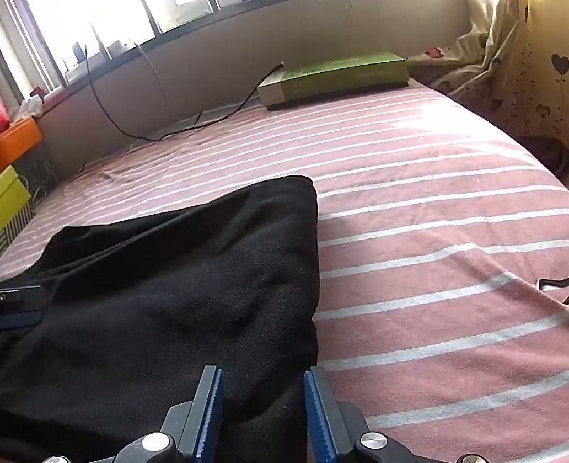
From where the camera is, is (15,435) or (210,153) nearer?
(15,435)

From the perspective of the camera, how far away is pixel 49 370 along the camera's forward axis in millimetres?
177

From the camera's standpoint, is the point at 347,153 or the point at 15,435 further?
the point at 347,153

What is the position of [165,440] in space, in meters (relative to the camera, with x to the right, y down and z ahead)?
(-0.029, 0.050, 0.067)

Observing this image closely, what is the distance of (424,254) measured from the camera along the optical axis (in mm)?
192

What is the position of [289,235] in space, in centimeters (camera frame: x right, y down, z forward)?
(0.3, 0.2, 19.0)

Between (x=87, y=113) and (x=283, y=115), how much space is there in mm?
554

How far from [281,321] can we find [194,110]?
715 mm

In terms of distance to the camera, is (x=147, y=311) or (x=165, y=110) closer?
(x=147, y=311)

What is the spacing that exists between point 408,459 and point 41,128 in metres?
1.02

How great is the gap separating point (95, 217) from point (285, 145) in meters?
0.27

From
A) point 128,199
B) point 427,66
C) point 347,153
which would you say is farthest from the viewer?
point 427,66

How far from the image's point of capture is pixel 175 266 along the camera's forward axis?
8.83 inches

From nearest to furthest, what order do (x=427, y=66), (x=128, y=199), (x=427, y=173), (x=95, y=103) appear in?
1. (x=427, y=173)
2. (x=128, y=199)
3. (x=427, y=66)
4. (x=95, y=103)

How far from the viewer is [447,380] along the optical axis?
12.5cm

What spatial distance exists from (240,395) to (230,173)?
11.35 inches

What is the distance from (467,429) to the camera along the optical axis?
0.10 metres

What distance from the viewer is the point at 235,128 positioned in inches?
20.44

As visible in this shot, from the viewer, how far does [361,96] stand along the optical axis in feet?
1.61

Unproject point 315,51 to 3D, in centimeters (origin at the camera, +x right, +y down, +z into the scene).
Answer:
(7.4, -40.5, 68.0)

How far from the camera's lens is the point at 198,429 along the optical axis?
7.5cm

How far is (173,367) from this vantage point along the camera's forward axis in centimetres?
15.1

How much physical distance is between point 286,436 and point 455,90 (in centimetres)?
72.2
